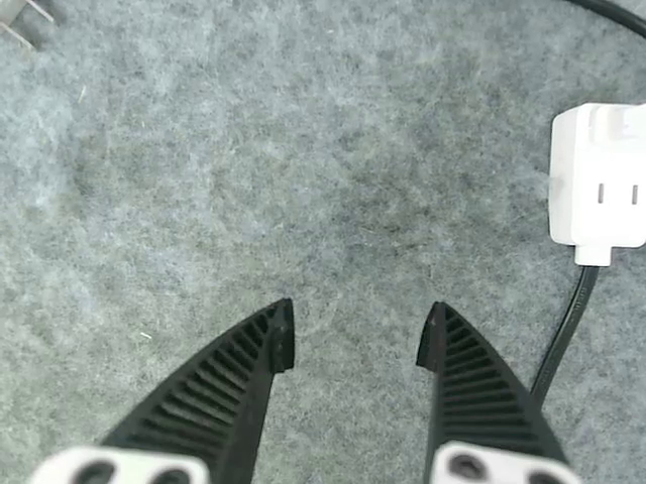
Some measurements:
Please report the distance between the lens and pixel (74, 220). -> 0.174 m
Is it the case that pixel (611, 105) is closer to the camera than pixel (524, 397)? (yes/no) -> no
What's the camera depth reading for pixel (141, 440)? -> 0.078 m
